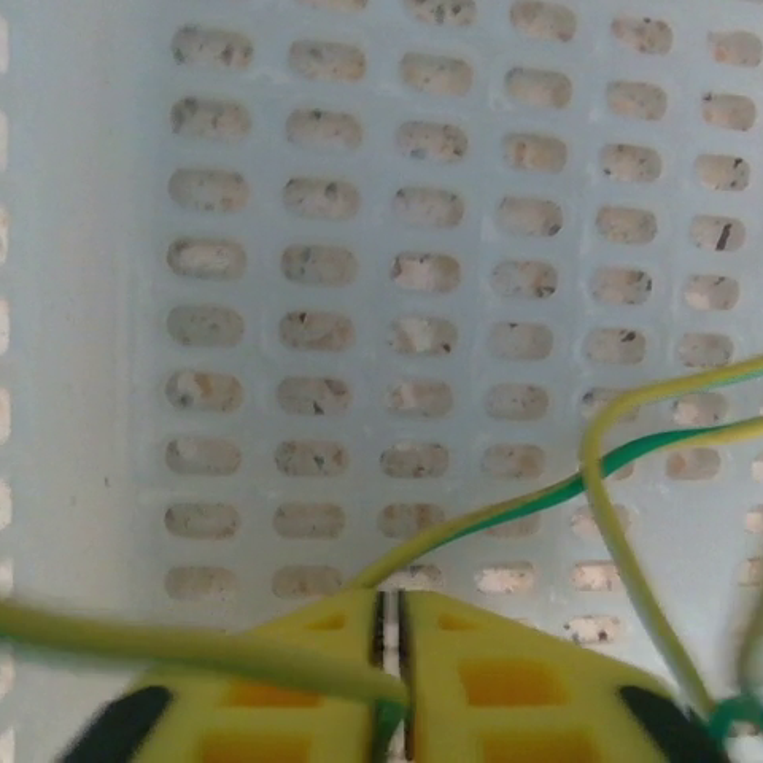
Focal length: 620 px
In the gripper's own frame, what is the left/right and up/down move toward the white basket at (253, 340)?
left: 2.1 cm / up: 3.7 cm

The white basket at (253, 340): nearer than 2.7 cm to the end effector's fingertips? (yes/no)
no

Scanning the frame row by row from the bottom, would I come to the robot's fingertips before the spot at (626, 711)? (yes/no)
no

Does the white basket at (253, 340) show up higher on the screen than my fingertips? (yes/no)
yes

